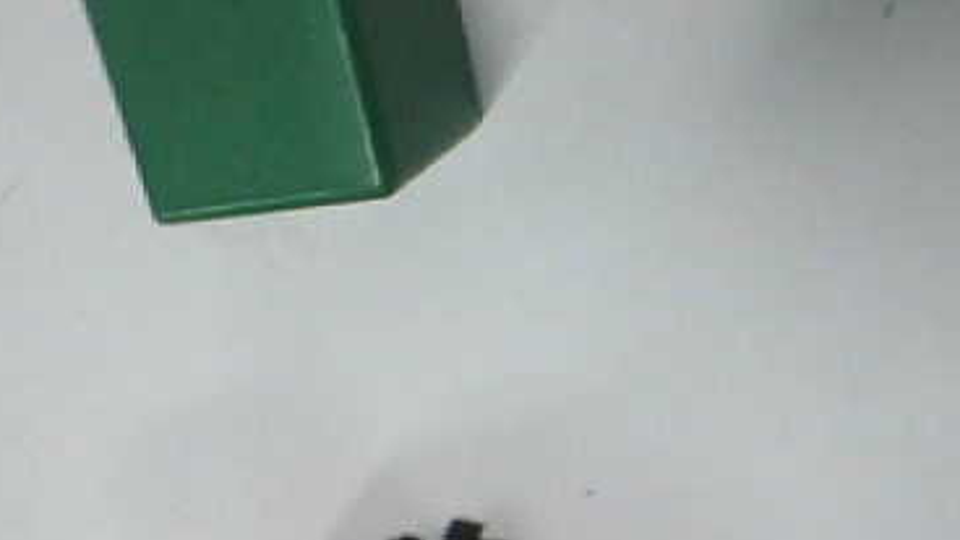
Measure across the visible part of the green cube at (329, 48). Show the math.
Real span ≈ 6.6 cm
Opposite edges: (117, 105), (462, 13)
Span in pixels = sqrt((462 - 117)^2 + (105 - 13)^2) = 357 px
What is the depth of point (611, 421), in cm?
26.4
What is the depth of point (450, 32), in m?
0.237
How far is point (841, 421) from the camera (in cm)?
24.8
